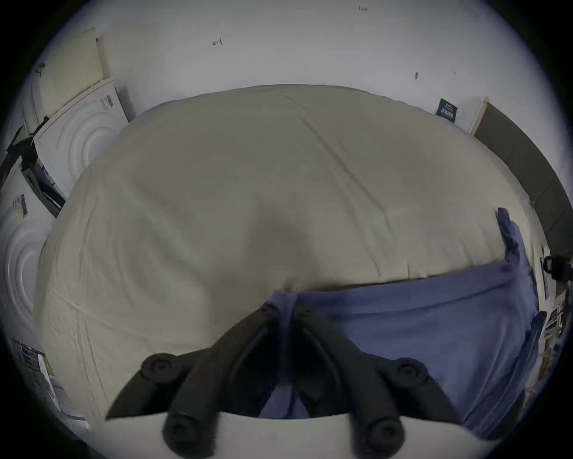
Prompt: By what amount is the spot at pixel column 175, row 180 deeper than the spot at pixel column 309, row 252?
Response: 5.4 centimeters

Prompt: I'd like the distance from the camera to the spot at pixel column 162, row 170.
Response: 20.4 centimeters

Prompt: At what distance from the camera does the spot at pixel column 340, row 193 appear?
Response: 16.7 centimeters

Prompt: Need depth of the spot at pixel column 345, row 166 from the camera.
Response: 19.3 centimeters

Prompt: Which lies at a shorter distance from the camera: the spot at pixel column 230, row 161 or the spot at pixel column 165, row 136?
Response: The spot at pixel column 230, row 161

